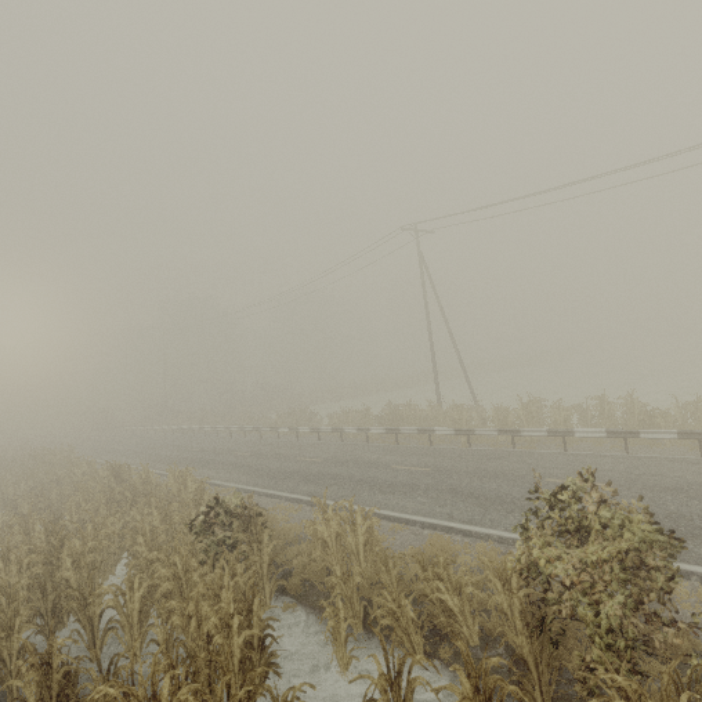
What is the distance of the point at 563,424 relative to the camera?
18.0 meters

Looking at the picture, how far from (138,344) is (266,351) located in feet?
71.4

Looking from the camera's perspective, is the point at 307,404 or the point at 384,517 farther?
the point at 307,404

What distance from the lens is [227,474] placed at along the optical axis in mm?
20299

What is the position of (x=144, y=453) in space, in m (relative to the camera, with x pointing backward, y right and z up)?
(-29.97, -14.12, -7.10)

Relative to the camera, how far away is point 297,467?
19.4 meters

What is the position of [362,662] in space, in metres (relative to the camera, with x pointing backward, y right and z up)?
(-7.37, 0.19, -5.24)

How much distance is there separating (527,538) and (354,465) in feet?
39.3

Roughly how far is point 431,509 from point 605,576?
23.0ft

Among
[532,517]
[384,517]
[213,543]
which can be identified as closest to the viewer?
[213,543]

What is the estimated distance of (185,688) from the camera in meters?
5.14

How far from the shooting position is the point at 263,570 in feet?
30.5

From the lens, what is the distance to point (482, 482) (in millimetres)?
13730

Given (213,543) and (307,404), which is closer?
(213,543)

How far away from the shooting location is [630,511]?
584 centimetres

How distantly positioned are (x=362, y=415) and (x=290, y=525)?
13679mm

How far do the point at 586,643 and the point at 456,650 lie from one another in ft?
6.29

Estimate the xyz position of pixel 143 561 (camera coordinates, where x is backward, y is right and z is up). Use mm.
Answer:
(-9149, -4344, -4418)

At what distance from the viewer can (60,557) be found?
10.1 meters

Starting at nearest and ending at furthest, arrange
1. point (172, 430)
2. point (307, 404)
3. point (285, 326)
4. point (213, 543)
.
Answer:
point (213, 543)
point (172, 430)
point (307, 404)
point (285, 326)

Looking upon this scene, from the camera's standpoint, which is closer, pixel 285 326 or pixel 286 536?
pixel 286 536

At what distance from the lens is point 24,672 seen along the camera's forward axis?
6203mm
